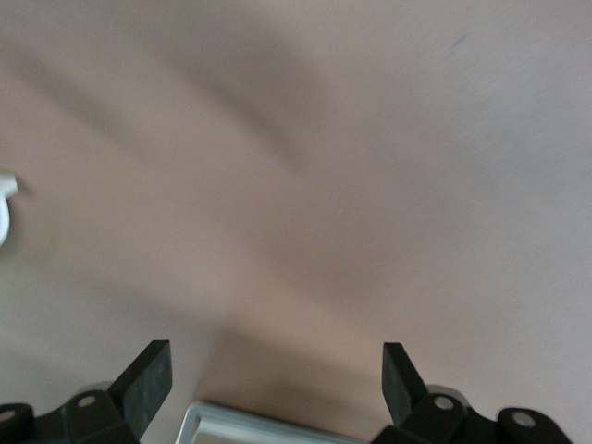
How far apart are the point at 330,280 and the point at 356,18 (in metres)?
0.19

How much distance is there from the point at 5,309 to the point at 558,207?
0.50m

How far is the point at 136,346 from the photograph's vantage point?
38.6 cm

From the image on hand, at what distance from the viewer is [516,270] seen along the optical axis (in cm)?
27.0

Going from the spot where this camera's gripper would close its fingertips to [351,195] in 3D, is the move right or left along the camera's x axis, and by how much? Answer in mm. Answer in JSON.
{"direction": "right", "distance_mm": 46}

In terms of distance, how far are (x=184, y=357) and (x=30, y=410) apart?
308mm

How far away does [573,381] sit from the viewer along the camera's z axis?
353 millimetres

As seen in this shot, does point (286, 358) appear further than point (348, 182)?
Yes

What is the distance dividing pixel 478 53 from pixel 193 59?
0.498ft

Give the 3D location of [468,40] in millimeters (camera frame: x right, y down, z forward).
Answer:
(86, -94, 180)

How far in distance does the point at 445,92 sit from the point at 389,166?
5.3 cm

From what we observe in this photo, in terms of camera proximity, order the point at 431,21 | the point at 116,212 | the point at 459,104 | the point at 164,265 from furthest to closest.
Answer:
the point at 164,265 > the point at 116,212 > the point at 459,104 > the point at 431,21

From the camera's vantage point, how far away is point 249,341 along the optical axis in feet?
1.18

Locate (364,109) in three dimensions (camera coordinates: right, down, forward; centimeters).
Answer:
(3.8, -6.7, 20.6)

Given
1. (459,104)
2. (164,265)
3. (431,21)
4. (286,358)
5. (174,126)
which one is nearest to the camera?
(431,21)

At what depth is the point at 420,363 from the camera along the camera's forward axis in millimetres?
358

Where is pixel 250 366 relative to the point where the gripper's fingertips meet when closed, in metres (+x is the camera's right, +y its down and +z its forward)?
(-0.043, 0.091, 0.226)

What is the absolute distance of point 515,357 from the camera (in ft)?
1.11

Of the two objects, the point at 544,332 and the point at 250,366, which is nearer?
the point at 544,332

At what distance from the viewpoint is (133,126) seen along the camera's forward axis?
226 mm

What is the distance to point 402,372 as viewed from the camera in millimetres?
124

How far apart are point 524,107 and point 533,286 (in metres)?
0.15

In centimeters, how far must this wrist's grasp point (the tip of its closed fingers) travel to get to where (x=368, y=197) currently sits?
12.7

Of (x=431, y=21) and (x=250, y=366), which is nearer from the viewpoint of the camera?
(x=431, y=21)

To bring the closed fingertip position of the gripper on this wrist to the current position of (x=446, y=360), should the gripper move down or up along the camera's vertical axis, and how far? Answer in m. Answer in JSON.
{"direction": "down", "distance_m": 0.070}

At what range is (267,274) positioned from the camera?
29.7 centimetres

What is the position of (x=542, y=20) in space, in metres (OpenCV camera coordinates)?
(0.117, -0.099, 0.172)
